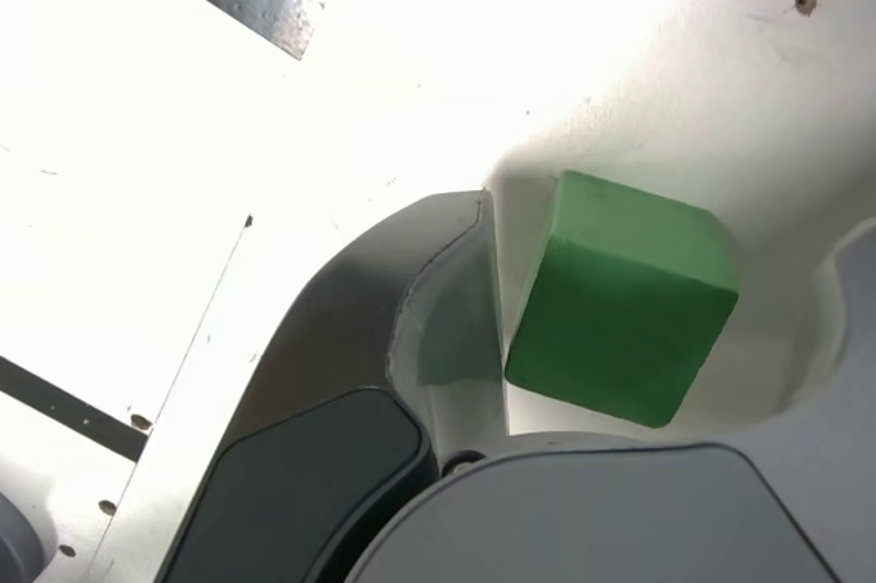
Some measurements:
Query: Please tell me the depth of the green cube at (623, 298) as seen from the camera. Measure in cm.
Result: 12.0 centimetres
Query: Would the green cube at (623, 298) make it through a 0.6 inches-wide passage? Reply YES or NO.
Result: NO
